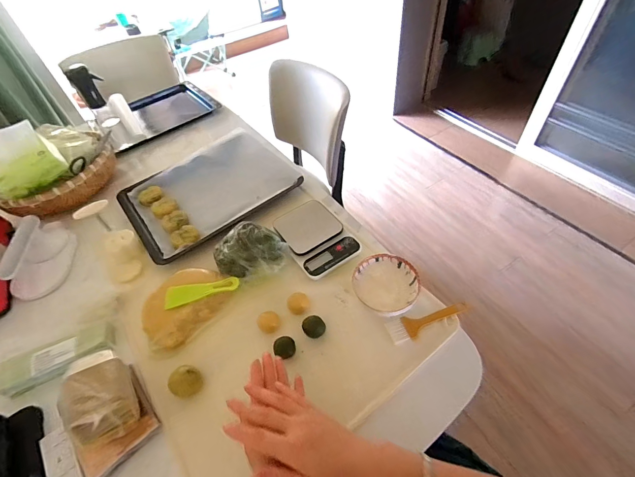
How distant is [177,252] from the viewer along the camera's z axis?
703mm

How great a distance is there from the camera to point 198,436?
0.48 metres

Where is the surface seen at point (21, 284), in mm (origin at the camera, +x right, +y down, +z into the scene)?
(-634, 99, 689)

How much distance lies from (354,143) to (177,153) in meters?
1.35

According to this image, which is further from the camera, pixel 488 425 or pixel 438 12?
pixel 438 12

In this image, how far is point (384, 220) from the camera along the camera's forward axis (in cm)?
171.3

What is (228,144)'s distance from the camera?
91.7cm

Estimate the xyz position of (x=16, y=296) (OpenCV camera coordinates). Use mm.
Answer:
(-637, 123, 680)

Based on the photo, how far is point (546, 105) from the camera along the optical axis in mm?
1680

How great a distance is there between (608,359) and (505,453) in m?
0.56

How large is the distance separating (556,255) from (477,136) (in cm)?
93.0

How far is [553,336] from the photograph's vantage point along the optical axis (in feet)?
4.16

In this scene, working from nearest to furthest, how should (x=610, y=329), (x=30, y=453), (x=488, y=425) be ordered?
(x=30, y=453)
(x=488, y=425)
(x=610, y=329)

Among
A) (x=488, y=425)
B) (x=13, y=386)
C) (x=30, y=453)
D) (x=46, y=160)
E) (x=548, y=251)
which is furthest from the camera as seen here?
(x=548, y=251)

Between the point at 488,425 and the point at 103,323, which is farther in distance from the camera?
the point at 488,425

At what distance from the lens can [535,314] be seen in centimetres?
132.0

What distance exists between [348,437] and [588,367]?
129.6cm

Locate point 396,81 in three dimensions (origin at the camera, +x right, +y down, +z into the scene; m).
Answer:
(0.527, -1.039, 2.132)

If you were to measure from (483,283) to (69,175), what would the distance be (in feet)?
4.95

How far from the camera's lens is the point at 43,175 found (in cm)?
73.9

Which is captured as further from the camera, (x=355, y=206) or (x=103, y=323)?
(x=355, y=206)

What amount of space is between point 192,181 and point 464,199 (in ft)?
4.66

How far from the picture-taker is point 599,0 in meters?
1.33
